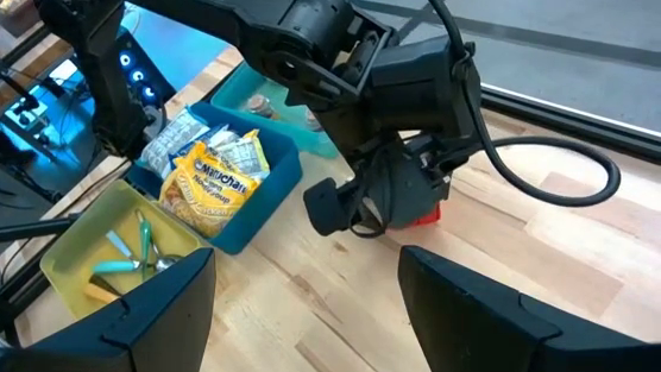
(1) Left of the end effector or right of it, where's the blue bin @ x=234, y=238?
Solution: left
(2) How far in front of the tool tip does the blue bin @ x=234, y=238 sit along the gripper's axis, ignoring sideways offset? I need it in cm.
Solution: approx. 38.0cm
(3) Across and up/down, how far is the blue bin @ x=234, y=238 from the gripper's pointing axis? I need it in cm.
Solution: left 7.1cm, down 17.7cm
